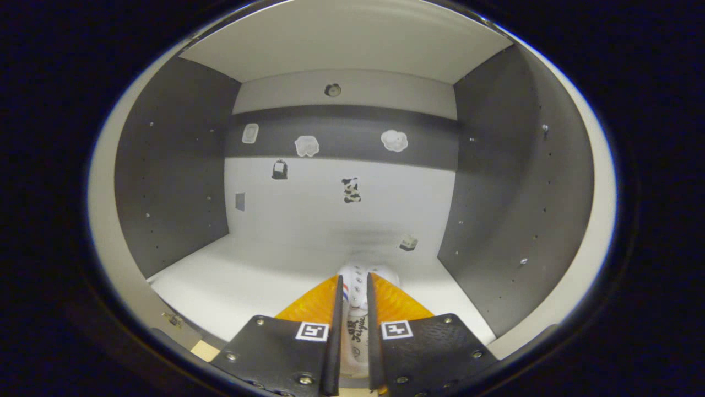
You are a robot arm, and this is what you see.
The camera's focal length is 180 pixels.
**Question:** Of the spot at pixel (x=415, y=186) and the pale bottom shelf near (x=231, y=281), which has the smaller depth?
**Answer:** The pale bottom shelf near (x=231, y=281)

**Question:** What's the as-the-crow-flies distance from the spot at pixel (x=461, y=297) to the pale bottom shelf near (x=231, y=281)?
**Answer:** About 35.1 centimeters

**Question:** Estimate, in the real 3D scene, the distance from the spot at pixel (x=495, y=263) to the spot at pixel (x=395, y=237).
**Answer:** About 19.1 centimeters

